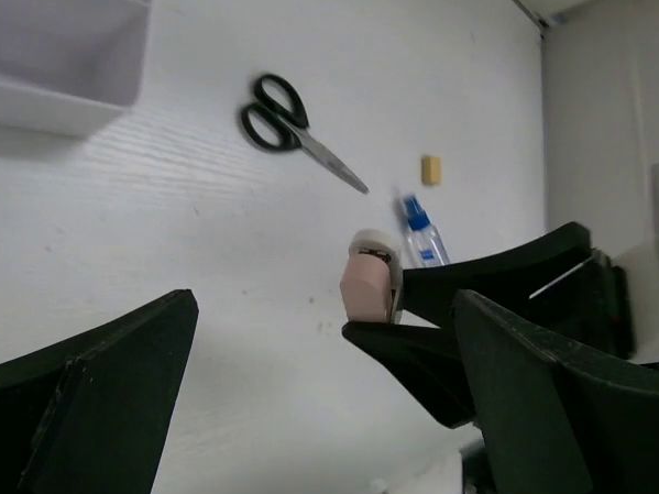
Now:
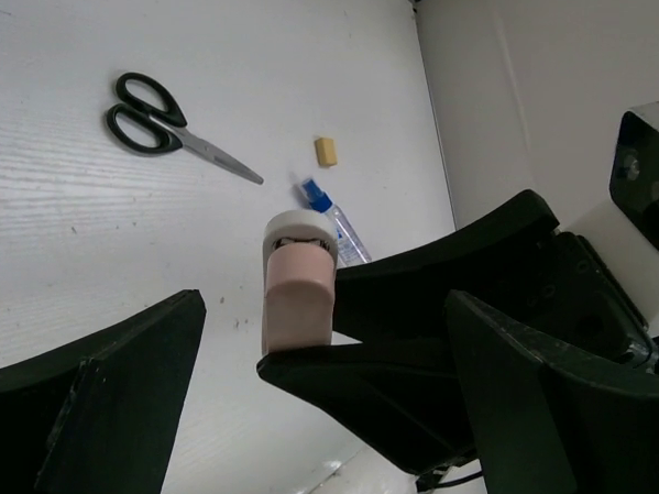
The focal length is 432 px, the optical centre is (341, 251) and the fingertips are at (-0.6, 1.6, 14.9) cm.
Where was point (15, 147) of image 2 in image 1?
[164, 131]
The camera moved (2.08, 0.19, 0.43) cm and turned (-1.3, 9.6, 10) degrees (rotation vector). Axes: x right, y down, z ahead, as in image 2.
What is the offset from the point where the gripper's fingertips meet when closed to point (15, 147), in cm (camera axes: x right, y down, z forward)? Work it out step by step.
Same point in image 1: (164, 131)
Lens distortion: small, but the parallax is too slight for a reliable depth
Estimated depth ≈ 27.2 cm
Right of the camera ≈ -20.8 cm
Down from the camera ≈ -6.6 cm
Offset = (right, down, depth) - fingertips = (-20.8, -6.6, 27.2) - (-0.6, 1.6, 14.9) = (-20.2, -8.2, 12.3) cm
If I closed now, would that point be between the fingertips? no
